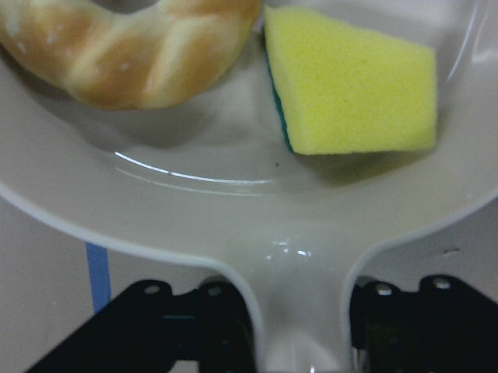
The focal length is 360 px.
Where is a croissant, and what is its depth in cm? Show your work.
Pixel: (152, 57)
Opposite edges: (11, 54), (238, 54)
Size in pixels = 238 - 11 = 227 px
Actual size ≈ 9.1 cm
Distance = focal length · actual size / size in pixels = 360 · 9.1 / 227 = 14.4 cm
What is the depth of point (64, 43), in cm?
13.7
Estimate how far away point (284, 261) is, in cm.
13.3
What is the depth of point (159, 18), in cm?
14.0
